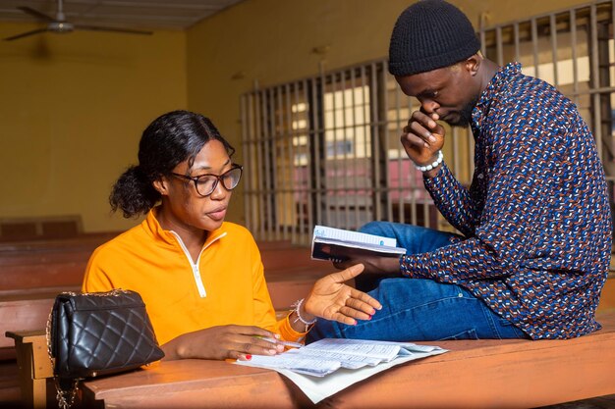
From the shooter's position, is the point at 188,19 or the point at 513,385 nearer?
the point at 513,385

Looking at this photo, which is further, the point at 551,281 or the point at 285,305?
the point at 285,305

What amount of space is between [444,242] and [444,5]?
0.69 meters

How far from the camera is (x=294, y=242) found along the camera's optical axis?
25.5 feet

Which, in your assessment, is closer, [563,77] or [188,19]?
[563,77]

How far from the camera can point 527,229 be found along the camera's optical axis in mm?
2016

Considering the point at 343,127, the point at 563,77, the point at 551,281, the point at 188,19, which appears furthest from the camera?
the point at 188,19

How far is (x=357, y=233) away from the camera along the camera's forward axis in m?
2.29

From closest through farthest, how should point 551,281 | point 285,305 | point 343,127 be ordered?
point 551,281
point 285,305
point 343,127

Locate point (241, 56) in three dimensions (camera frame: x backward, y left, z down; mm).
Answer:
(-8930, 709, -1586)

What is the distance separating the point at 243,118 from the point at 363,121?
2.16m

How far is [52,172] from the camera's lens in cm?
981

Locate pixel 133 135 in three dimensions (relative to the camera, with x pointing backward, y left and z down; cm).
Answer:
(-1026, 214, -84)

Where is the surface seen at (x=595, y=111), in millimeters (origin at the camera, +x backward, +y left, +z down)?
(-4738, -1636, -529)

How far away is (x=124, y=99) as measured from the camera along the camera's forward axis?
33.4 ft

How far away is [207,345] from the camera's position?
205 cm

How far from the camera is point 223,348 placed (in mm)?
2023

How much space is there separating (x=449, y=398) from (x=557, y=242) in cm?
47

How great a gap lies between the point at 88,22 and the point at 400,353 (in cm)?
839

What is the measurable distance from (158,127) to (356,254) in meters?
0.67

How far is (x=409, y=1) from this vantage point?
20.7 feet

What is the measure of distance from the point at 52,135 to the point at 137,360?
27.9 ft

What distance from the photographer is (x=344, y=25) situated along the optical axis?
711cm
